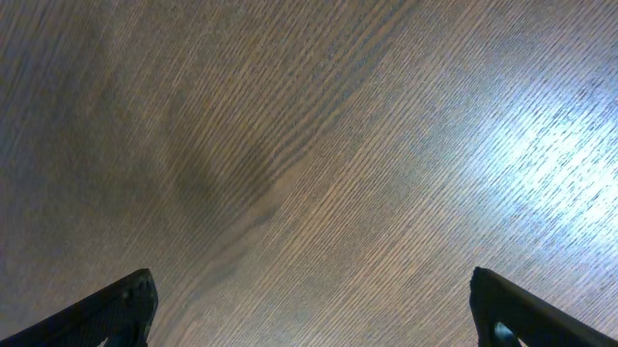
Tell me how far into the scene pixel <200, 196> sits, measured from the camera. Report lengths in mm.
about 206 millimetres

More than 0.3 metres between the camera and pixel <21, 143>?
no

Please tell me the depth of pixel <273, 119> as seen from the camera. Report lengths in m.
about 0.191 metres

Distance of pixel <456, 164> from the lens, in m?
about 0.188 metres

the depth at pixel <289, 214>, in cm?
about 20.3 centimetres

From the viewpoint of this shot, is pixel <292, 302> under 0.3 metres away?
yes

